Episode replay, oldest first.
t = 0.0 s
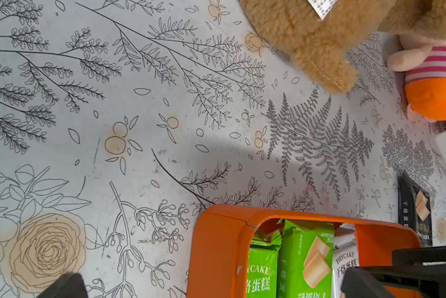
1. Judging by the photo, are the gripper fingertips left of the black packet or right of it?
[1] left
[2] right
[1] left
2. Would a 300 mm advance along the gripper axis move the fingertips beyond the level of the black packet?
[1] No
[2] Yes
[2] Yes
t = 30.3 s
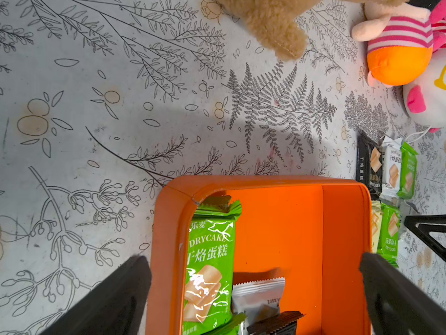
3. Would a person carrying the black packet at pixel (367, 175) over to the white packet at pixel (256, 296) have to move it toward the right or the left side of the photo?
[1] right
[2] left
[2] left
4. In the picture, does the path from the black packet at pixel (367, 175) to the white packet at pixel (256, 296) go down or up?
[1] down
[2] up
[1] down
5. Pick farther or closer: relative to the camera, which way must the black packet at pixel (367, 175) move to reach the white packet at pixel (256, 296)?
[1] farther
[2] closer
[2] closer
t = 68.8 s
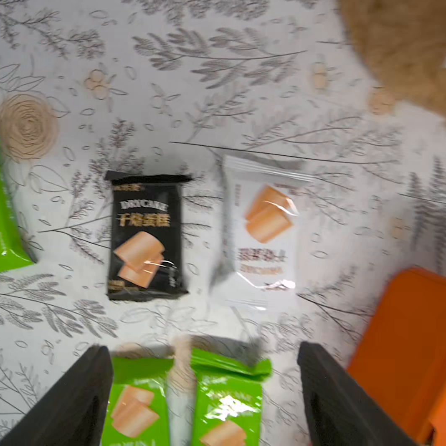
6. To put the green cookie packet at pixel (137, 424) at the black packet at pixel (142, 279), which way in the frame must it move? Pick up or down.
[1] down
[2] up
[2] up
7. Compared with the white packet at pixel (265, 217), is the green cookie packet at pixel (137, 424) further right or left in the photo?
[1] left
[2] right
[1] left
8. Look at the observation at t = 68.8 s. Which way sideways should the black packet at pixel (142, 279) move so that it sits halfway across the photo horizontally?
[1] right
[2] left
[1] right
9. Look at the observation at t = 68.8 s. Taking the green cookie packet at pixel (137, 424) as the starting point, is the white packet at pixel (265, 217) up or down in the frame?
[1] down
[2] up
[2] up
